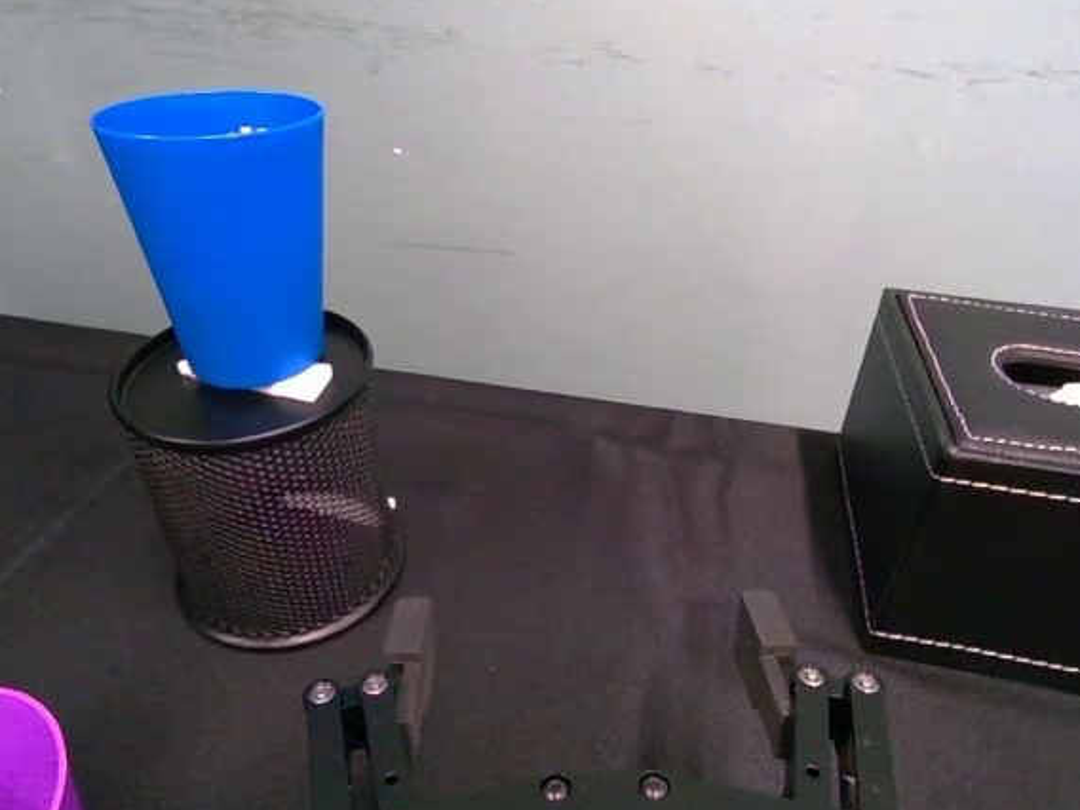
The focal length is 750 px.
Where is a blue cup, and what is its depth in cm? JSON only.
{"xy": [215, 170], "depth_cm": 19.2}
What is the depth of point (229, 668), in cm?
26.4
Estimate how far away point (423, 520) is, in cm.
33.1
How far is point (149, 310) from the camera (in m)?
0.830
